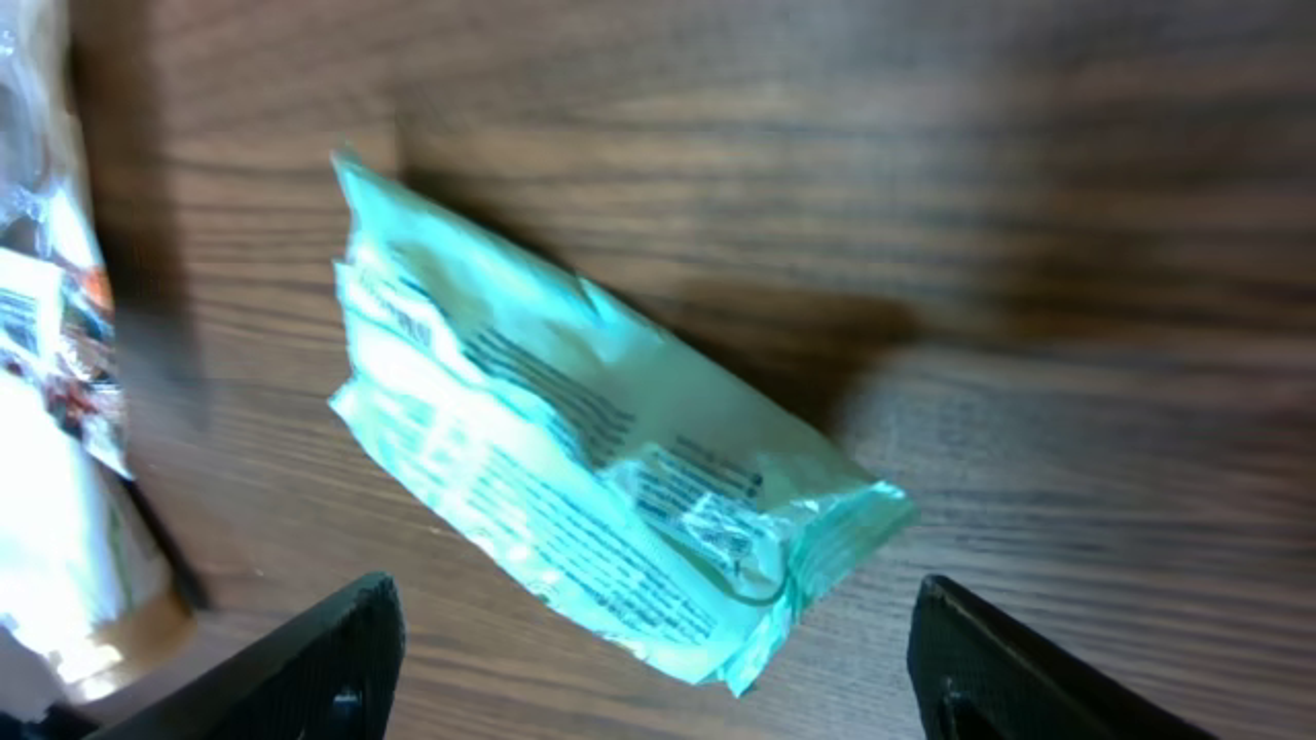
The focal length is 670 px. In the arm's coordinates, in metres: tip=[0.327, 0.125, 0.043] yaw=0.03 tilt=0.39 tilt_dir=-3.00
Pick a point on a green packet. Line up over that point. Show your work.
Green packet: pixel (665, 504)
Going straight down, the gripper lands at: (702, 517)
Gap right in the image ≈ -0.007 m
Gap up in the image ≈ 0.000 m
Image right, in the arm's axes = (cos(yaw), sin(yaw)) = (cos(0.03), sin(0.03)) = (1.000, 0.030)
Image up, in the arm's axes = (-sin(yaw), cos(yaw)) = (-0.030, 1.000)
Move = gap right × image right + gap up × image up = -0.007 × (1.000, 0.030) + 0.000 × (-0.030, 1.000) = (-0.007, 0.000) m
Goal = tip + move = (0.327, 0.125) + (-0.007, 0.000) = (0.320, 0.125) m
Length of the move = √((-0.007)² + 0.000²) = 0.007 m
Lined up before the move (within 0.02 m)? 0.007 < 0.02, so yes
